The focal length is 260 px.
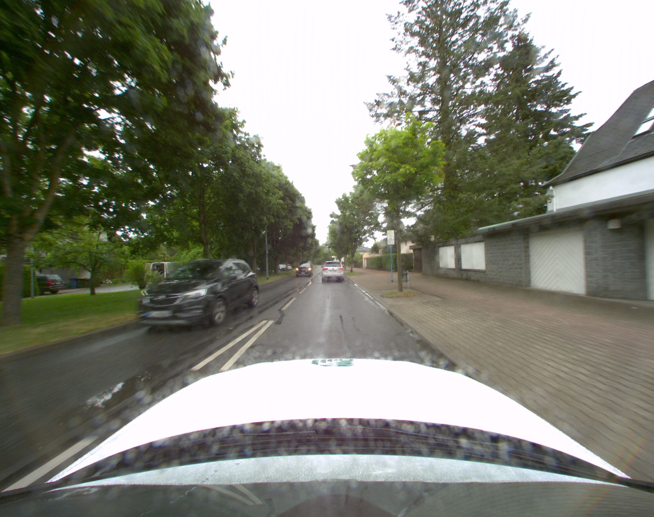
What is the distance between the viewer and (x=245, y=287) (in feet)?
26.5

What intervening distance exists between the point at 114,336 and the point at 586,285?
12.3 meters

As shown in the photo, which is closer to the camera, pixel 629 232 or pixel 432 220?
pixel 629 232

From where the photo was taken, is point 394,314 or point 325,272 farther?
point 325,272

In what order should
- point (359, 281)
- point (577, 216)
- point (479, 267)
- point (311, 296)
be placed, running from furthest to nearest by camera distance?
point (359, 281) > point (479, 267) > point (311, 296) > point (577, 216)

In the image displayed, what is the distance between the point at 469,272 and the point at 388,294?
5803 millimetres

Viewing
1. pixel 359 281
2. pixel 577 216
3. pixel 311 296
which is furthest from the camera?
pixel 359 281

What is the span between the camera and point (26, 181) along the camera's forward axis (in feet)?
23.4

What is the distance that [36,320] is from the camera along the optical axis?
7676 millimetres

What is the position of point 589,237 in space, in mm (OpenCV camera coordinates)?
(7490, -585, 7344)

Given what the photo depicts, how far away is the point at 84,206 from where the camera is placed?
8584 mm

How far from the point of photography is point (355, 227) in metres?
35.7

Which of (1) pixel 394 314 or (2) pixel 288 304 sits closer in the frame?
(1) pixel 394 314

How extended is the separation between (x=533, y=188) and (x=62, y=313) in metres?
31.2

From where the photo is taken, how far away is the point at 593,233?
7.20m

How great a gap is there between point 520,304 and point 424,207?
1453 centimetres

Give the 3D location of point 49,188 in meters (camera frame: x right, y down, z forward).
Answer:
(-7.73, -1.93, 7.29)

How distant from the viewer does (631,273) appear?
22.0 ft

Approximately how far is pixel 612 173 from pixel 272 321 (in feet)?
55.6

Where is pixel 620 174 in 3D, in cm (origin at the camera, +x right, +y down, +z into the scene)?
(1359, -384, 1189)

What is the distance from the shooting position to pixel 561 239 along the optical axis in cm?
851

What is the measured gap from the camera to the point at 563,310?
5968 mm

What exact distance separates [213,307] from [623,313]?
9.11 metres
